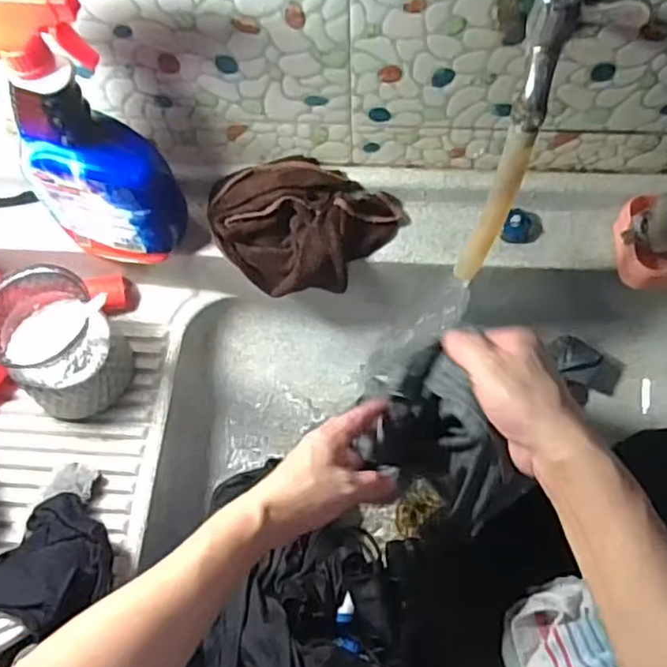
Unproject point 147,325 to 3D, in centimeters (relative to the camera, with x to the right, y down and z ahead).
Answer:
(-20.2, -0.8, 68.0)

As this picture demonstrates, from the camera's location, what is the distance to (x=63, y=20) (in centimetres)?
40.2

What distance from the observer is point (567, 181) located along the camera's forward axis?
61.8cm

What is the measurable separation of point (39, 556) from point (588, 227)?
578 mm

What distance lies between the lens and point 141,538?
1.899 ft

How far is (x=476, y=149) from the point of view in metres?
0.598

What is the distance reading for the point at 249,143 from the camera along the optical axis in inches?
24.03

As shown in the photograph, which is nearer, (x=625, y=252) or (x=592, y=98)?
(x=592, y=98)

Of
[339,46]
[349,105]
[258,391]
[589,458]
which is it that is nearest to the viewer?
[589,458]

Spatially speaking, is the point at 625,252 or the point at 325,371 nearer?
the point at 625,252

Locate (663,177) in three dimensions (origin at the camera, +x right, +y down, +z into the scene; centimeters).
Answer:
(31.8, -15.0, 61.3)

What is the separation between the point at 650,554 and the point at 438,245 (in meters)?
0.363

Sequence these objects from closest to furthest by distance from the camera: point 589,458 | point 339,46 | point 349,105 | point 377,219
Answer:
point 589,458 < point 339,46 < point 349,105 < point 377,219

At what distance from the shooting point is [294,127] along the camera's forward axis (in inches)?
23.15

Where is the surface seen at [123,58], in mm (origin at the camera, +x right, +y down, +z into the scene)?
(-171, -224, 519)

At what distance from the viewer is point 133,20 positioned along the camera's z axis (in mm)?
486

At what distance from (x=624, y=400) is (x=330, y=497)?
1.390ft

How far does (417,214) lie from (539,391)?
0.982 ft

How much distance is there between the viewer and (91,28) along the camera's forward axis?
49.4cm

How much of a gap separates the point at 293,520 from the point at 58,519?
0.219m

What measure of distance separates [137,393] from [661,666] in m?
0.509

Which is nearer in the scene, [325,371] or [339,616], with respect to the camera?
[339,616]

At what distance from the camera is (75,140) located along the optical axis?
1.654ft
